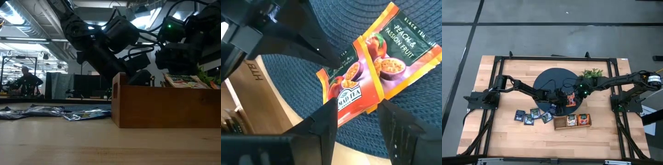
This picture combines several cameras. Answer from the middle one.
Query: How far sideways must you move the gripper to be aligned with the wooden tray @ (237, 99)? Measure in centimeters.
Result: Best guess: 13 centimeters left.
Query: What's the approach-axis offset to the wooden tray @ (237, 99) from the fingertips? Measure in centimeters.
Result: 5 centimeters.
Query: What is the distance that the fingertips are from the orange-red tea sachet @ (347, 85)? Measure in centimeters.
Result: Around 4 centimeters, I'd say.
